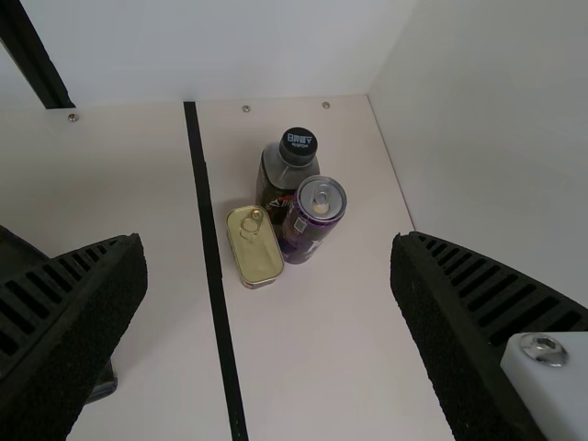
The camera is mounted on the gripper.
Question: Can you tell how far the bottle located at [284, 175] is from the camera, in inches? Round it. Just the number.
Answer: 16

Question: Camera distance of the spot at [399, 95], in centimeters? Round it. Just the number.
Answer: 57

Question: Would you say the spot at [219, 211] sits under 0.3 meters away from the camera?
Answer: No

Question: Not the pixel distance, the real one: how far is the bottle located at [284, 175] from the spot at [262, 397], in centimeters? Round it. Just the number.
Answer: 27

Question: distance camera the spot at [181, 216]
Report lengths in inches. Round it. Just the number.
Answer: 20

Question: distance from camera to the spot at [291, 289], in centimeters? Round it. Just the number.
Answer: 49

